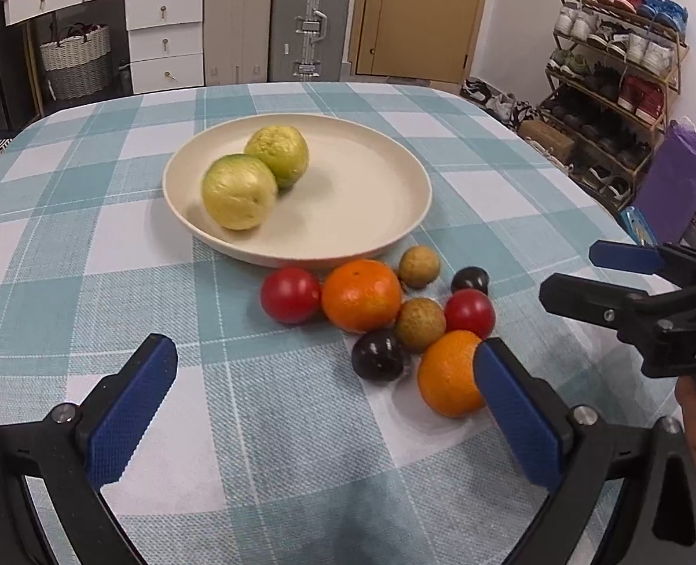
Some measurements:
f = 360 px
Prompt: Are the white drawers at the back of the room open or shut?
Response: The white drawers that can be seen look shut.

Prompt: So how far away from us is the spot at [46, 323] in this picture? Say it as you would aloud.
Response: One hundred seventy-one millimetres

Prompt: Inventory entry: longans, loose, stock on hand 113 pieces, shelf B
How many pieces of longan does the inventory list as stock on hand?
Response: The inventory lists 113 pieces of longan on hand.

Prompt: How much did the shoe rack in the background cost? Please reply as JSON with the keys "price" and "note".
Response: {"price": null, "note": "The photo doesn't show what the shoe rack cost, so I can't tell."}

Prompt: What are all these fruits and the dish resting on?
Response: A table with a checked cloth

